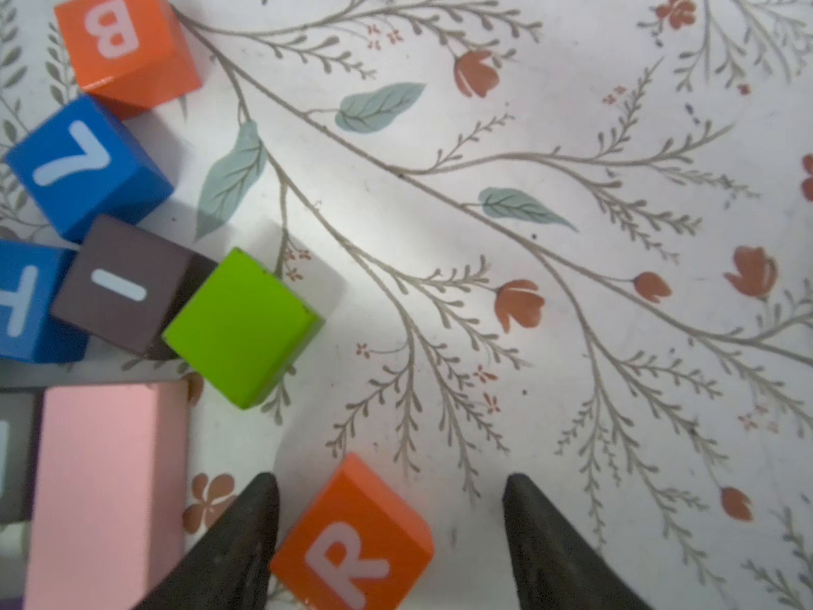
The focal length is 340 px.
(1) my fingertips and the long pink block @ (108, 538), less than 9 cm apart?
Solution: Yes.
